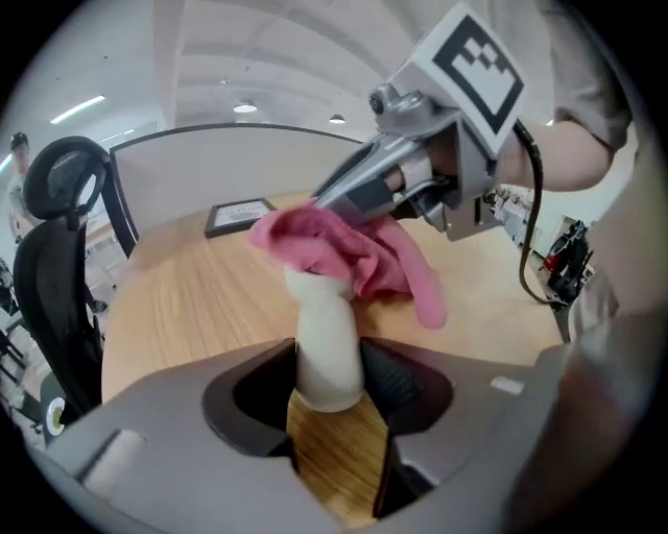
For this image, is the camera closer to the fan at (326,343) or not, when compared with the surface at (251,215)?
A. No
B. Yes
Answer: B
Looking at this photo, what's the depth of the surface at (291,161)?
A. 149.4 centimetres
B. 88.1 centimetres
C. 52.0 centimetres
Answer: C
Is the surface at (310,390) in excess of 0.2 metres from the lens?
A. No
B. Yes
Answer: A
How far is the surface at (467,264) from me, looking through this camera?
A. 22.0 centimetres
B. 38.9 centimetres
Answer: A
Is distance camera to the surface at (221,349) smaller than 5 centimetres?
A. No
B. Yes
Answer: A
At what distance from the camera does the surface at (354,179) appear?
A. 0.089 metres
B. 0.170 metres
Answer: A
